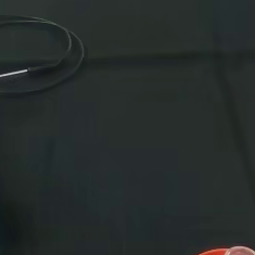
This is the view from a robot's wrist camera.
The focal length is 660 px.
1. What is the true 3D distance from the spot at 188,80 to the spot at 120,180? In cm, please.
17.2cm
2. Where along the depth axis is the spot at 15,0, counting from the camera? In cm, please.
89.3cm
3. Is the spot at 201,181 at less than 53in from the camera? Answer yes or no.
Yes
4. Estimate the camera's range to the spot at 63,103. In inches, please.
29.1in
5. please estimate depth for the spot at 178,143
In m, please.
0.694m
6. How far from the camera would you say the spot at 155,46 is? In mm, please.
817mm
